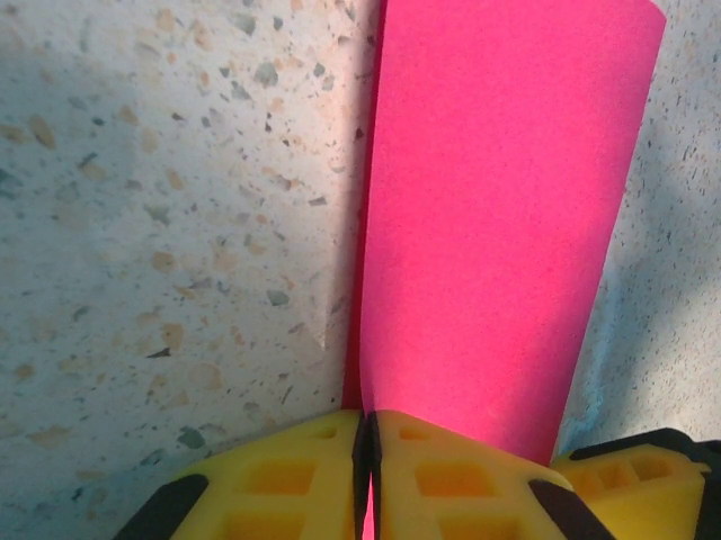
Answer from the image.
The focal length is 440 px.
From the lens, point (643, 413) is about 20.9 centimetres away.
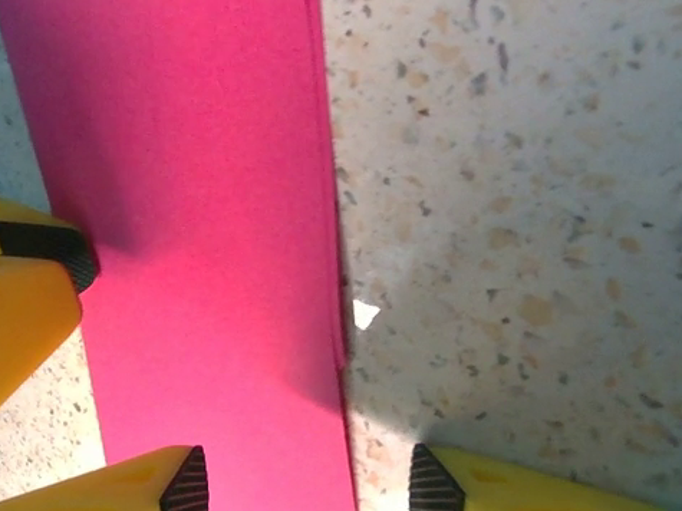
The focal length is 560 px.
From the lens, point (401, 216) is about 8.3 centimetres away.
